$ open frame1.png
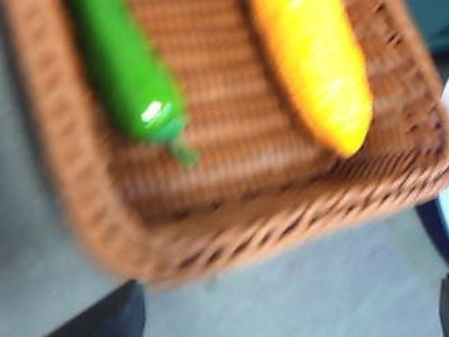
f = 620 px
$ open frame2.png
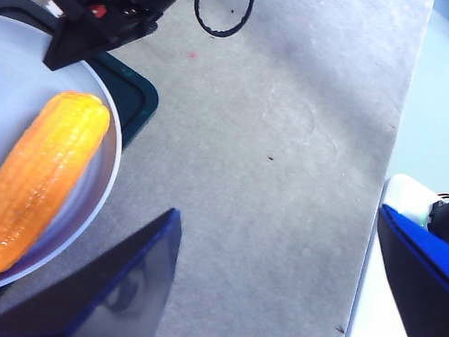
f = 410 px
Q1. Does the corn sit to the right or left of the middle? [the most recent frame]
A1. left

